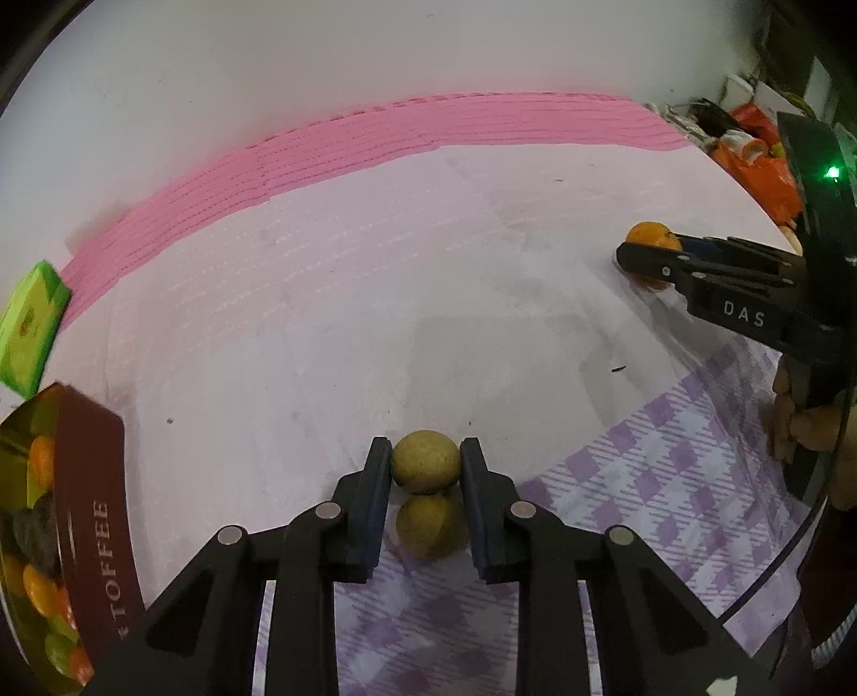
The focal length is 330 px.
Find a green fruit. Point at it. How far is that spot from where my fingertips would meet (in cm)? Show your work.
Where the fingertips would meet: pixel (426, 450), depth ≈ 13.1 cm
Green fruit: pixel (427, 460), depth ≈ 10.1 cm
Forward = object depth - fingertip depth = 10.1 - 13.1 = -3.0 cm
Right of the fingertips ≈ 0.0 cm
Down from the fingertips ≈ -0.5 cm
Total distance = √(forward² + right² + down²) = √((-3.0)² + 0.0² + (-0.5)²) = 3.0 cm
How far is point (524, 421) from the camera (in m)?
0.13
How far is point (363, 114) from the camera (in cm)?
28.3
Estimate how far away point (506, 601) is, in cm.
9.7
